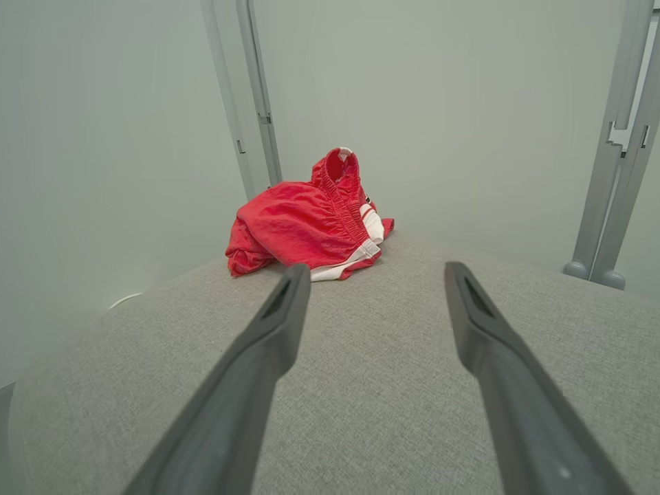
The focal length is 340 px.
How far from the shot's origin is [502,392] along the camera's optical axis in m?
0.07

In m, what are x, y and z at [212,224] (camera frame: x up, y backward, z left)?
(0.061, -0.951, 0.313)

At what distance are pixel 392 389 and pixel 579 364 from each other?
0.492 ft

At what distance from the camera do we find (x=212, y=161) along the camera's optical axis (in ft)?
2.98

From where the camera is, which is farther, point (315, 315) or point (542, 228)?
point (542, 228)

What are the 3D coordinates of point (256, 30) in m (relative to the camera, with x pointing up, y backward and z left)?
(0.674, -1.070, 0.226)

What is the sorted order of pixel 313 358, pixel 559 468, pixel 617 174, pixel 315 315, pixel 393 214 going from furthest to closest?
pixel 393 214
pixel 617 174
pixel 315 315
pixel 313 358
pixel 559 468

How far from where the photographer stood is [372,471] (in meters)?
0.21

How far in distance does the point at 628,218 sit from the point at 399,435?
583 millimetres

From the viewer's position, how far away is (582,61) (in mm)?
501

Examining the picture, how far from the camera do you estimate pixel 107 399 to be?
0.31 m

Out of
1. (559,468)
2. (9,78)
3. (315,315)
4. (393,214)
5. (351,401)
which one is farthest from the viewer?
(393,214)

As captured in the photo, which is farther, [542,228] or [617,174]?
[542,228]

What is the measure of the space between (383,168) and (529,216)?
1.273 ft

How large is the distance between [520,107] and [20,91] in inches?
36.46

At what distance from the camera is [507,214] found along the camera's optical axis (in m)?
0.69

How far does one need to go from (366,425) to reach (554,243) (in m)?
0.60

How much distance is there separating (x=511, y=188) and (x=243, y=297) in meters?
0.56

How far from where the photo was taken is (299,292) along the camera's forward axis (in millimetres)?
98

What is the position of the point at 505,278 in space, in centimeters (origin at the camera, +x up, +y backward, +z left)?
(-3.6, -37.1, -20.1)

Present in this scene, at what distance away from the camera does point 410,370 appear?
0.883 ft

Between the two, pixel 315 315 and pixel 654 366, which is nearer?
pixel 654 366

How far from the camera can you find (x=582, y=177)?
1.830 feet
